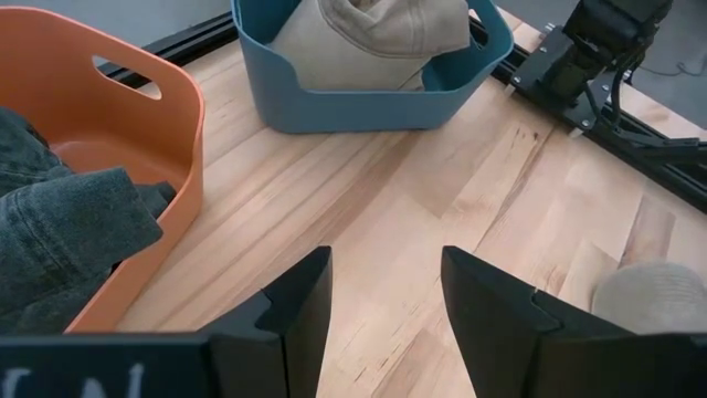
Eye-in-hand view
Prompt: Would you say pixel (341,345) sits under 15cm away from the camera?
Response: no

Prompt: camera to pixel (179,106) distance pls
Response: approx. 28.3cm

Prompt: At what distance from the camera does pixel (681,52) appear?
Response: approx. 290.5cm

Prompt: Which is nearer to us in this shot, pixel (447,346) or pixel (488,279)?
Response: pixel (488,279)

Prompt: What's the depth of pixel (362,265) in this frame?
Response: approx. 33.6cm

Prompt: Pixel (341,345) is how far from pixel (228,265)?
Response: approx. 11.9cm

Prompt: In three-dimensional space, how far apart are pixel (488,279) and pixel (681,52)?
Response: approx. 405.5cm

